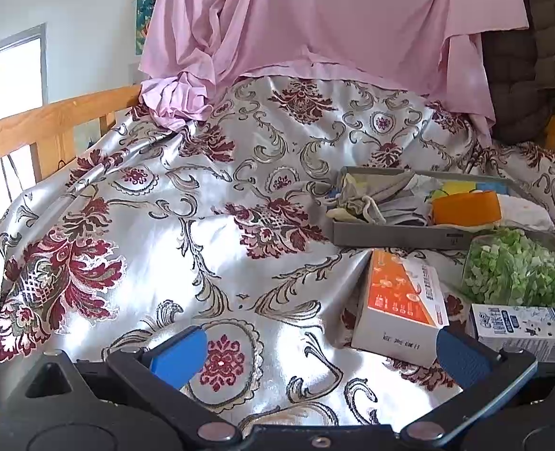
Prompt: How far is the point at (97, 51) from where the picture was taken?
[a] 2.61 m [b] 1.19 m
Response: [b] 1.19 m

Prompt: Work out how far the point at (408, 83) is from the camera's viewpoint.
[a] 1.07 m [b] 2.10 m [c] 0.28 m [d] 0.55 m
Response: [a] 1.07 m

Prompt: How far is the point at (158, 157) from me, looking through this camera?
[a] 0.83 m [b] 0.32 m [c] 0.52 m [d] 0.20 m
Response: [c] 0.52 m

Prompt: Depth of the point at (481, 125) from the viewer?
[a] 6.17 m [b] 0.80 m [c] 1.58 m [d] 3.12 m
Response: [b] 0.80 m

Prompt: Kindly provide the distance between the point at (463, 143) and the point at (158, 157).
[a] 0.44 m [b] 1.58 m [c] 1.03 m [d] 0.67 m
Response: [d] 0.67 m

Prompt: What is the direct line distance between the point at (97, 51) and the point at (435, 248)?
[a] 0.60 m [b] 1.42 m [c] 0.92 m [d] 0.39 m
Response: [b] 1.42 m

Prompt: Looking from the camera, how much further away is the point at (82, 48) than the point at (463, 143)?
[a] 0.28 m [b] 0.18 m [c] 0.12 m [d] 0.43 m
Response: [d] 0.43 m

